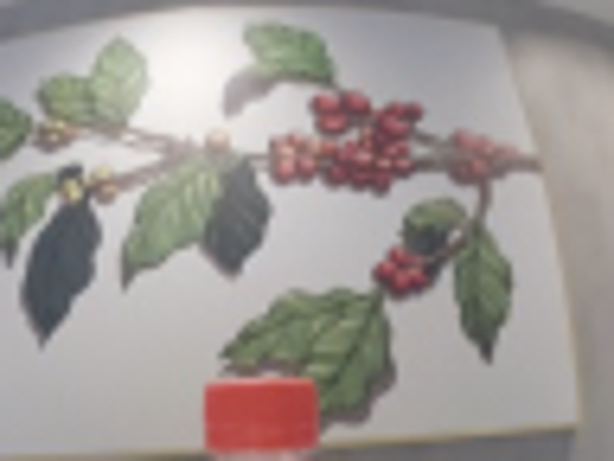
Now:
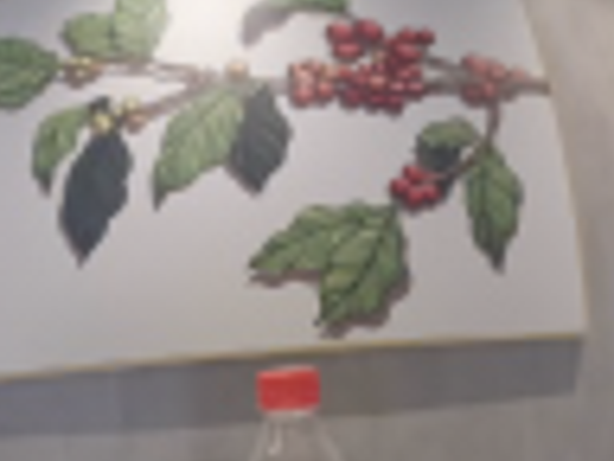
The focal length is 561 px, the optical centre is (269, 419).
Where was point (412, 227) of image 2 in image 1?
[398, 315]
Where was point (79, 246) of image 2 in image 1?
[41, 325]
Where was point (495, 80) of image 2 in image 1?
[485, 157]
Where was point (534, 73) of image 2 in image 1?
[524, 150]
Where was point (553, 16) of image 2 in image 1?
[542, 89]
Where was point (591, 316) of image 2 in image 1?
[584, 406]
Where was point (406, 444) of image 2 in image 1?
out of view
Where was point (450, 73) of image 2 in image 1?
[439, 150]
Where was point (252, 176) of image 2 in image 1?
[228, 257]
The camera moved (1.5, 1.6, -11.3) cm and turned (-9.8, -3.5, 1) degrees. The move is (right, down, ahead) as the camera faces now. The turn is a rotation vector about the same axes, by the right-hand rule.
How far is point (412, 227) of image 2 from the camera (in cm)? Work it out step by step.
Match in image 1: (398, 315)
Lens distortion: too large to triangulate
Depth ≈ 129.8 cm
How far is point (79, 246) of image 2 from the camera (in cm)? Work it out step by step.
Match in image 1: (41, 325)
Lens distortion: too large to triangulate
Depth ≈ 132.5 cm
